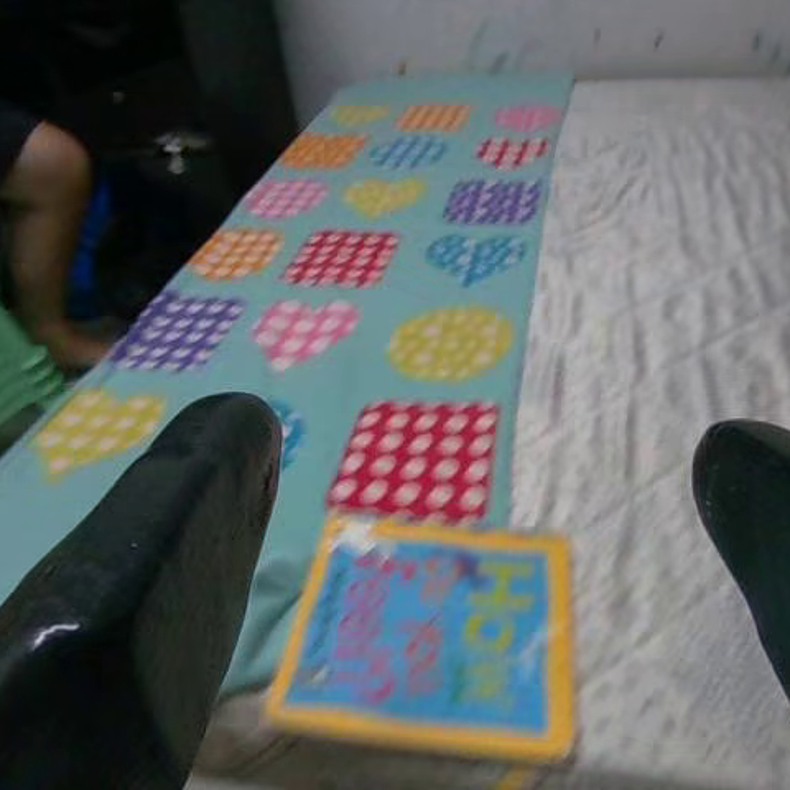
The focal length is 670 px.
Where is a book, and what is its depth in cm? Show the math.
Pixel: (425, 641)
Edges: (292, 625), (571, 651)
Apparent size = sqrt((571 - 292)**2 + (651 - 625)**2) = 280 px
Physical size ~ 19.3 cm
Depth = focal length * physical size / apparent size = 670 * 19.3 / 280 = 46.2 cm
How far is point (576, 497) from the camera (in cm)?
55.1
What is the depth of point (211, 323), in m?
0.801
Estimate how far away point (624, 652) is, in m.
0.449
